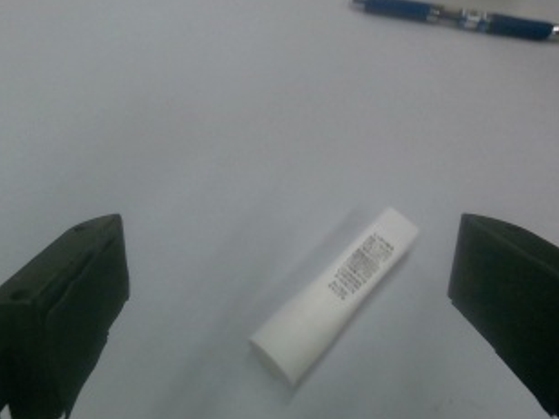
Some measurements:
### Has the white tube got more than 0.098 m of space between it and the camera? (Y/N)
Y

